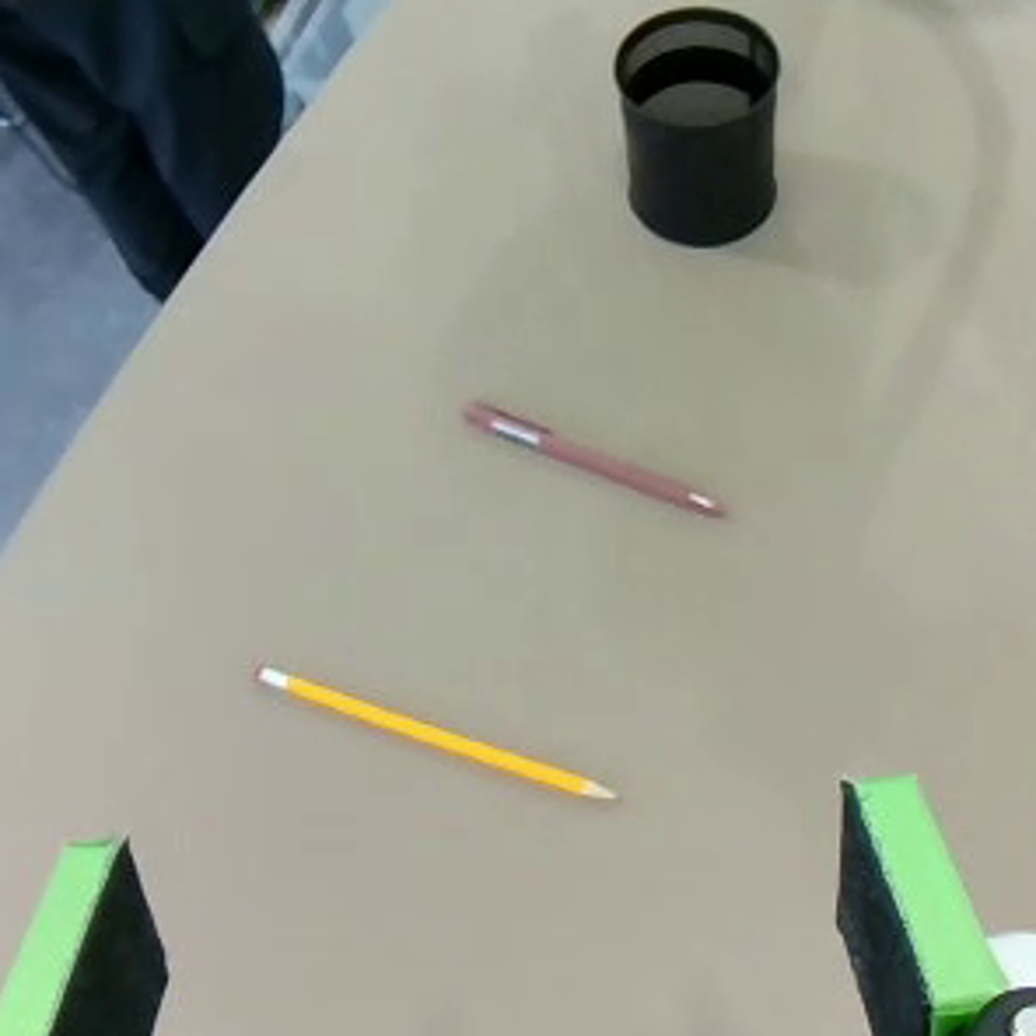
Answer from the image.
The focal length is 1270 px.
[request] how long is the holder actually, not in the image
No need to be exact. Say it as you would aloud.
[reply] thirteen centimetres
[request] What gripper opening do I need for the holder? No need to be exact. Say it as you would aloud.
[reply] eight centimetres
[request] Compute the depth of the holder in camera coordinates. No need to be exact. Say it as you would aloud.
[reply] fifty-nine centimetres
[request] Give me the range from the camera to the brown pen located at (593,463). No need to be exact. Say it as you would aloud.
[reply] sixty-three centimetres
